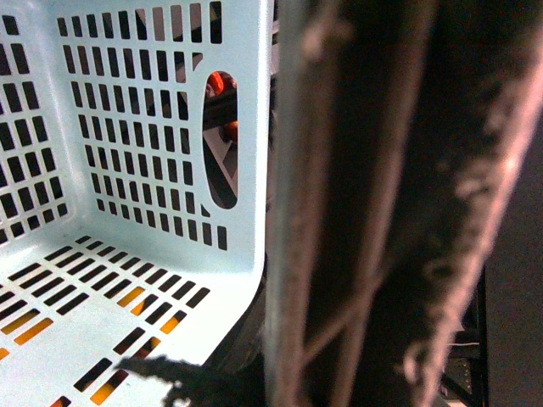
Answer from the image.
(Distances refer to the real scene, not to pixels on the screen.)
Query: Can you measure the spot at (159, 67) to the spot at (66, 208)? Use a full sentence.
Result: The straight-line distance between the spot at (159, 67) and the spot at (66, 208) is 0.171 metres.
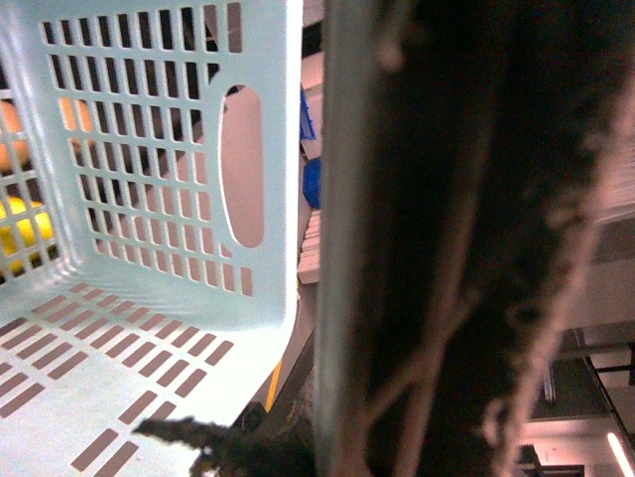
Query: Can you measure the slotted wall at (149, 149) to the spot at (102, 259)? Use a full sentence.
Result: The straight-line distance between the slotted wall at (149, 149) and the spot at (102, 259) is 0.098 metres.
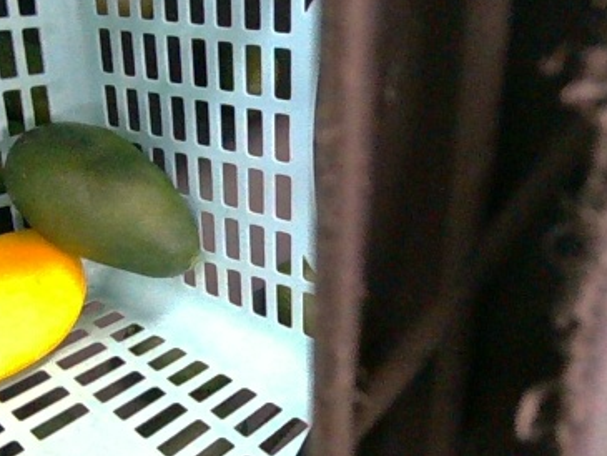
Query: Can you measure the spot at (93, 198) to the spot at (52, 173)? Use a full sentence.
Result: The straight-line distance between the spot at (93, 198) and the spot at (52, 173) is 0.022 metres.
